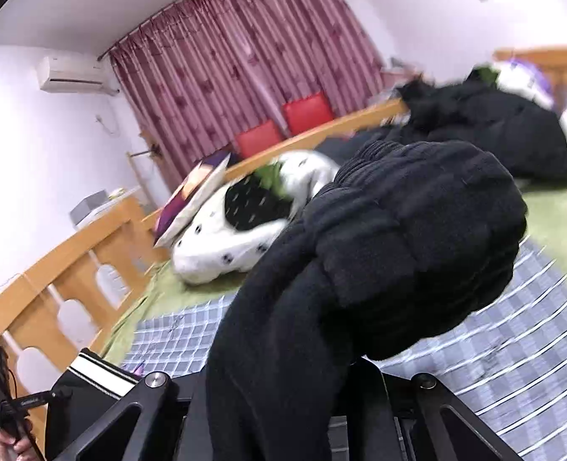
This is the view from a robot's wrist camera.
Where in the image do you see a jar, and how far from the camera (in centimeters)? not in frame
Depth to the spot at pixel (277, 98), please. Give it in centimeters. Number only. 208
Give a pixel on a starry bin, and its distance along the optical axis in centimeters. no starry bin visible
